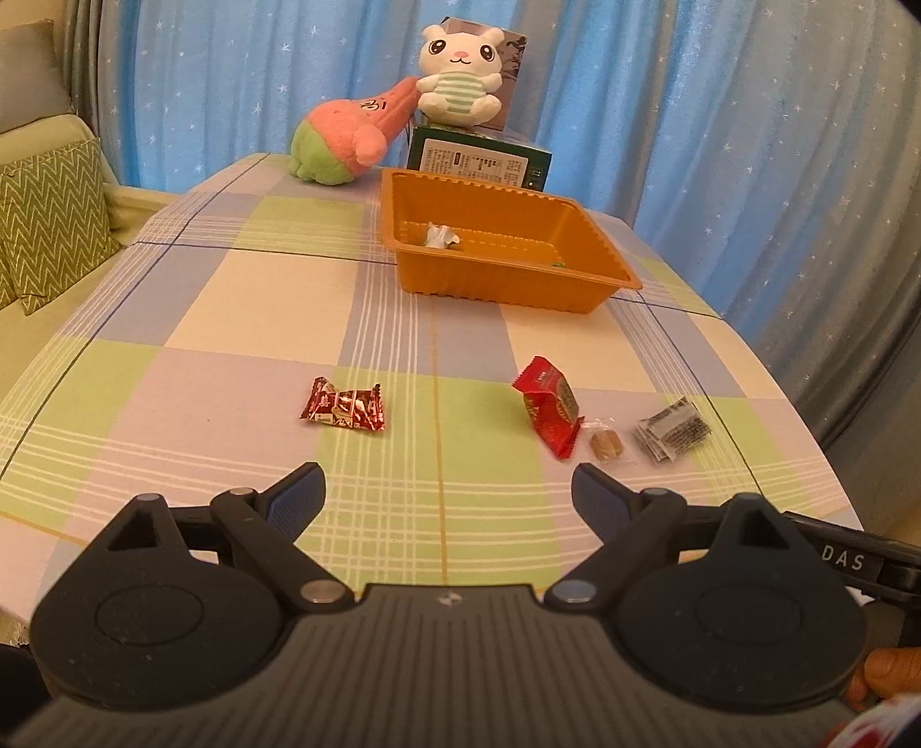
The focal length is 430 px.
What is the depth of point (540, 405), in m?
0.29
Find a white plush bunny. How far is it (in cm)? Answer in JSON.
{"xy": [458, 74], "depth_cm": 51.1}
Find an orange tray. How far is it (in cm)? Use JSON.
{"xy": [506, 285], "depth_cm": 41.4}
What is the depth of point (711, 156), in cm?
76.6
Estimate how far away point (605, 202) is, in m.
0.88
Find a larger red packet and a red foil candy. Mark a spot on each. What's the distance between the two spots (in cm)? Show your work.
Larger red packet: pixel (551, 408), depth ≈ 29.0 cm
Red foil candy: pixel (343, 405), depth ≈ 27.2 cm
Difference in the image plane ≈ 13.9 cm
Depth difference = 29.0 - 27.2 = 1.8 cm
Straight-line distance = √(difference in the image plane² + depth difference²) = √(13.9² + 1.8²) = 14.0 cm
